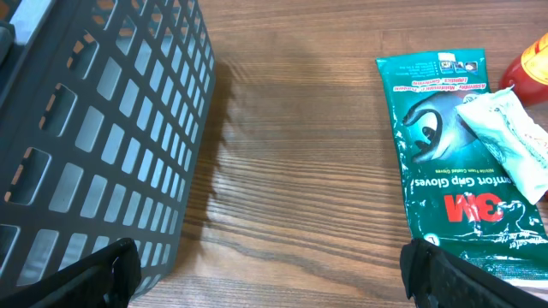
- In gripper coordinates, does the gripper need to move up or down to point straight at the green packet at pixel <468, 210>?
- down
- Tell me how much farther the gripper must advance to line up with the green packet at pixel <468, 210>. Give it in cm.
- approximately 17.4 centimeters
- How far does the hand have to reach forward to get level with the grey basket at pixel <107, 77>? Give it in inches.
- approximately 4.3 inches
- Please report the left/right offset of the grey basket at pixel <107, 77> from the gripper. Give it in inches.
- left 4.2 inches
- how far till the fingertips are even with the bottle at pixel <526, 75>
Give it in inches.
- approximately 9.9 inches
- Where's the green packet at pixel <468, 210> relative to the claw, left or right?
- right
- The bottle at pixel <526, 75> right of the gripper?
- yes
